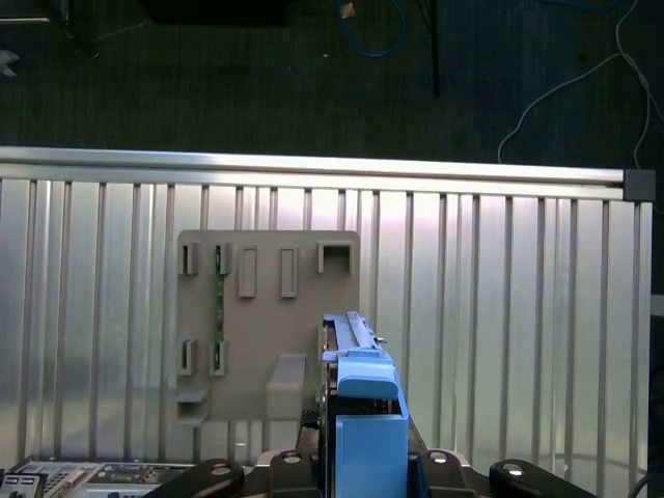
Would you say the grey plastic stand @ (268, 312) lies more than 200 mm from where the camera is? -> yes
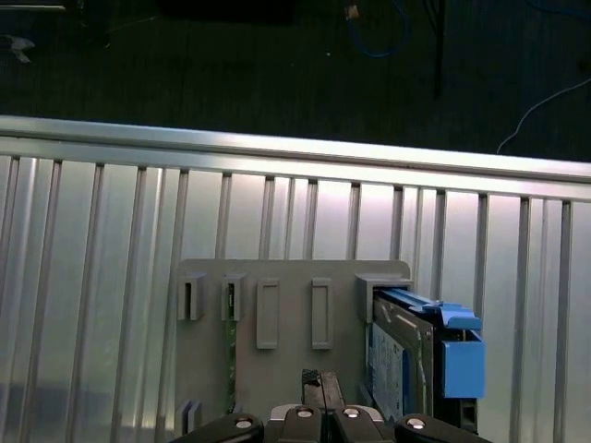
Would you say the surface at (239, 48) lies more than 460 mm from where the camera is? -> yes
